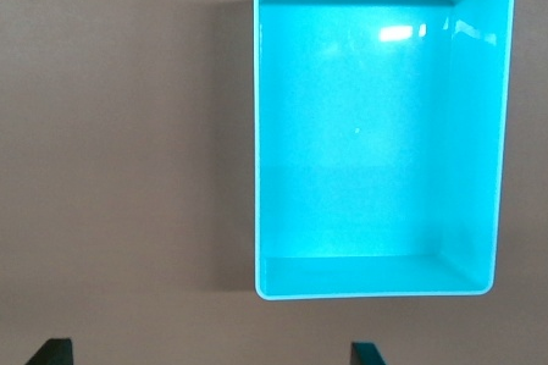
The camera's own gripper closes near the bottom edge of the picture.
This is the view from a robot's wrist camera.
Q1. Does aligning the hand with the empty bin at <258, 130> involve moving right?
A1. yes

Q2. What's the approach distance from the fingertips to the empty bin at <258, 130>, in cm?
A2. 32 cm

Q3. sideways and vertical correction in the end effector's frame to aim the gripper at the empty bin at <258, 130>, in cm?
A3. right by 2 cm, up by 7 cm

